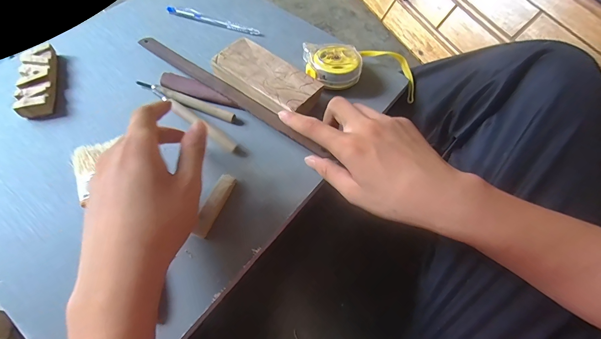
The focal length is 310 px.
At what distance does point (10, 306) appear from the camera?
26.0cm

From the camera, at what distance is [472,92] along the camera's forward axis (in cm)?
36.7

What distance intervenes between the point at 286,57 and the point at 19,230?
1.130 feet

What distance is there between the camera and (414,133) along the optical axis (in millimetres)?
283

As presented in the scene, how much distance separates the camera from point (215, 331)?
1.510 feet

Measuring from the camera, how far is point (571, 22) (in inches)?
15.09

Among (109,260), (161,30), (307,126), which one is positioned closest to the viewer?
(109,260)

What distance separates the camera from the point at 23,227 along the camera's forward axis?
0.961 ft

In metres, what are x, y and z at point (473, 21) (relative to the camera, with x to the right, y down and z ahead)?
(0.260, -0.221, 0.470)

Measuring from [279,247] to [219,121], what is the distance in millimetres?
240

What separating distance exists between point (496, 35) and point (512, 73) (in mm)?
152

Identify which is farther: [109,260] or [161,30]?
[161,30]

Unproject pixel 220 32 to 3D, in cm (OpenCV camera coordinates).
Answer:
(-11.4, -19.3, 44.3)

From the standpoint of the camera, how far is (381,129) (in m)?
0.28

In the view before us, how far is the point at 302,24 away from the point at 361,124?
0.853 feet

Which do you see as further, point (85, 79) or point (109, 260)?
point (85, 79)

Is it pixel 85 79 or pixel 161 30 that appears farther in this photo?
pixel 161 30

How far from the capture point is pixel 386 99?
40.5 centimetres

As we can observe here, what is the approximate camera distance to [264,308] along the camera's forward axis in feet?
1.59

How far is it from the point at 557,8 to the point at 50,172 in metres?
0.62

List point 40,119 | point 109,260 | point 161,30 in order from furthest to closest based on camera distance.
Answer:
point 161,30 > point 40,119 > point 109,260

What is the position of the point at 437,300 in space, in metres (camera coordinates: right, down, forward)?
(0.148, 0.141, 0.338)

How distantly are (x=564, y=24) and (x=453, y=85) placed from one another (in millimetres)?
159
